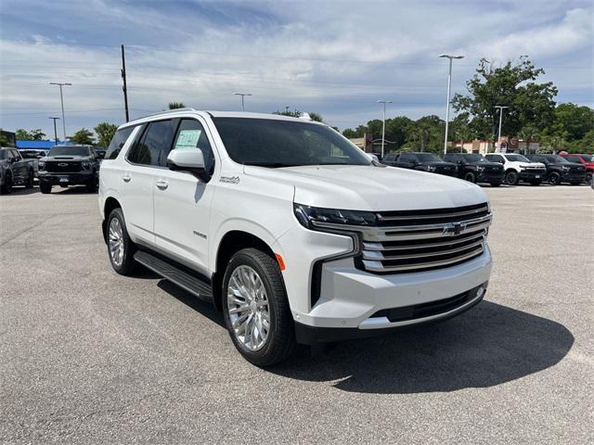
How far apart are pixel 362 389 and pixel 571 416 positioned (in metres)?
1.26

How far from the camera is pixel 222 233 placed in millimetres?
3631

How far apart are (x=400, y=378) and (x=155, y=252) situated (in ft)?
9.55

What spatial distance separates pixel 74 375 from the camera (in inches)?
129

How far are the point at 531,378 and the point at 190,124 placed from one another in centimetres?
357

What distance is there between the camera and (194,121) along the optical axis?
14.7 ft

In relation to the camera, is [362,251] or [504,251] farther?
[504,251]

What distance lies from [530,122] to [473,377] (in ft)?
196

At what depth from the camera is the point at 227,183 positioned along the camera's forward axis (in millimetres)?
3672

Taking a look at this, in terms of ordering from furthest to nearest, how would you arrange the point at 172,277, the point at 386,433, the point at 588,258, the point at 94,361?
the point at 588,258, the point at 172,277, the point at 94,361, the point at 386,433

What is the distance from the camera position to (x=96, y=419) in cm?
277

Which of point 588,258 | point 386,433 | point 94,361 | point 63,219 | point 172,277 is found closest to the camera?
point 386,433

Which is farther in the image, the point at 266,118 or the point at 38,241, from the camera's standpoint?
the point at 38,241

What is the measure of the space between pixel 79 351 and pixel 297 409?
1872 mm

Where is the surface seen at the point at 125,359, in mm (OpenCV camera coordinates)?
(-1294, 1035, 3562)

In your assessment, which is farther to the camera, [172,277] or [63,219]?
[63,219]

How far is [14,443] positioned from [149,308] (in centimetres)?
220

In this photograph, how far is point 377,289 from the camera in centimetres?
290

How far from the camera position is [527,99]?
53.7 meters

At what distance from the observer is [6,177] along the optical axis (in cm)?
1761

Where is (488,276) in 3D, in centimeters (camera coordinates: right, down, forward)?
(154, 44, 378)

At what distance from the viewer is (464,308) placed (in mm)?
3432

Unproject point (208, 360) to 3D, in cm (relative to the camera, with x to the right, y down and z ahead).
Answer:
(-67, 104, 357)
